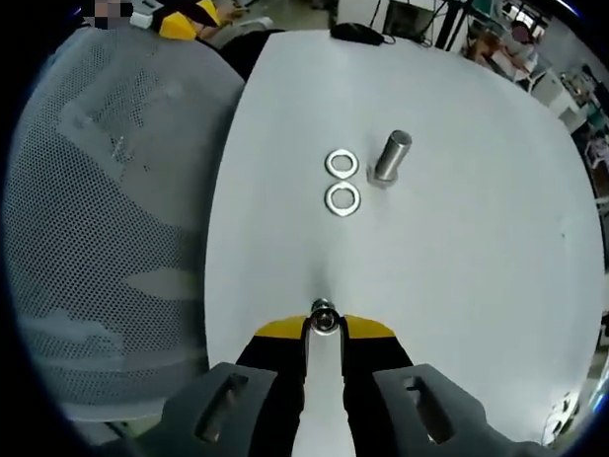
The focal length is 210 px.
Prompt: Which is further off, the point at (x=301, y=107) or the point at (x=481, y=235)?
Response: the point at (x=301, y=107)

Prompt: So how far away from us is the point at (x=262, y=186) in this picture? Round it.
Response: about 0.21 metres

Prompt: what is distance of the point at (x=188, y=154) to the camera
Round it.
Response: about 0.22 metres

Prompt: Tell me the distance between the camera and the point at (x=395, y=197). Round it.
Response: about 0.20 metres

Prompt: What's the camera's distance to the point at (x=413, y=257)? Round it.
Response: about 0.18 metres

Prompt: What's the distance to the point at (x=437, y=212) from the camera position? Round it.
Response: about 0.19 metres

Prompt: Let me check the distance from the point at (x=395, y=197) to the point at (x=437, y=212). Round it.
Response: about 0.05 metres

